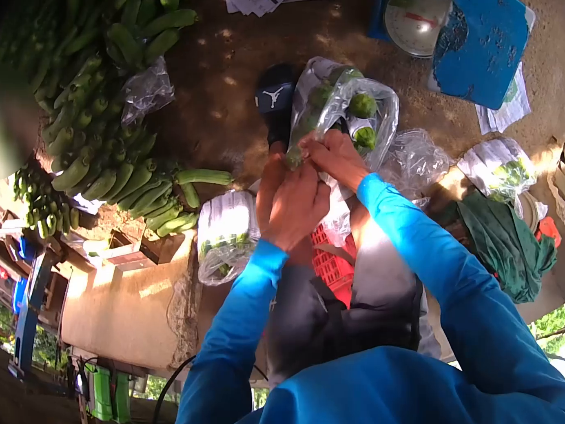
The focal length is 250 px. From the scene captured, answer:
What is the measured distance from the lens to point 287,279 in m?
0.449

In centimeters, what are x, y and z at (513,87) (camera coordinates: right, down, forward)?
(83.4, -50.2, 54.3)

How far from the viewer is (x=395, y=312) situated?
377 millimetres

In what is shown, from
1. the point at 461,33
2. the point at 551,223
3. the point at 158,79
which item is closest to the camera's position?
the point at 461,33

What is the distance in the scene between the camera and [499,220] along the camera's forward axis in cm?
81.5

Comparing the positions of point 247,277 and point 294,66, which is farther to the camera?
point 294,66

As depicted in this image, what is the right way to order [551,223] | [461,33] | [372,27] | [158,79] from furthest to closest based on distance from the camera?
[551,223] → [158,79] → [372,27] → [461,33]

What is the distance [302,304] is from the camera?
0.434 meters

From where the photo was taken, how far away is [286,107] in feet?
2.174

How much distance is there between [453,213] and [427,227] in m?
1.000

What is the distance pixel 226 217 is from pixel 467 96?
0.847 m

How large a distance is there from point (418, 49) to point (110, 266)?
2109mm

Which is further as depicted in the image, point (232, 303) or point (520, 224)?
point (520, 224)

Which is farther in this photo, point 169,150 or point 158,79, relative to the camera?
point 169,150

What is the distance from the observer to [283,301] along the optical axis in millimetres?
440

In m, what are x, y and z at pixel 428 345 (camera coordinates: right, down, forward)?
(0.280, 0.267, 0.382)

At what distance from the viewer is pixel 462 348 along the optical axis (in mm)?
194

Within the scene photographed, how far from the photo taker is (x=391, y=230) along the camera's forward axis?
33.2 cm

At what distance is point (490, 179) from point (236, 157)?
0.948 metres

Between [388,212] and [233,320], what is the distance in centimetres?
27.0

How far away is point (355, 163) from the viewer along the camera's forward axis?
0.360 meters

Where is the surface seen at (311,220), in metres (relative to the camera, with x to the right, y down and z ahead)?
(0.043, 0.012, 0.372)

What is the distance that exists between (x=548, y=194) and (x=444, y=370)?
1528 mm
